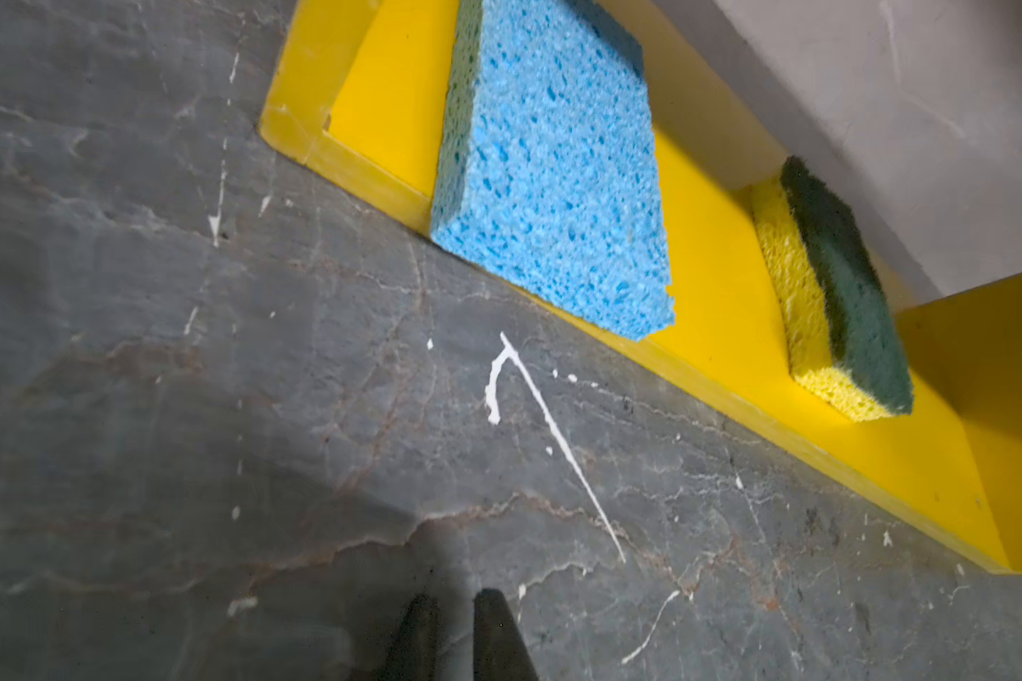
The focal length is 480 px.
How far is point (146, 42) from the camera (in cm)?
10.3
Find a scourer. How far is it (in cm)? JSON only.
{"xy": [848, 360], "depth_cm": 19.3}
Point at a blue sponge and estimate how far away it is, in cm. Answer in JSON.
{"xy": [549, 179], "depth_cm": 12.6}
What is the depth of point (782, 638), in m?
0.168
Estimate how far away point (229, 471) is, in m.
0.087
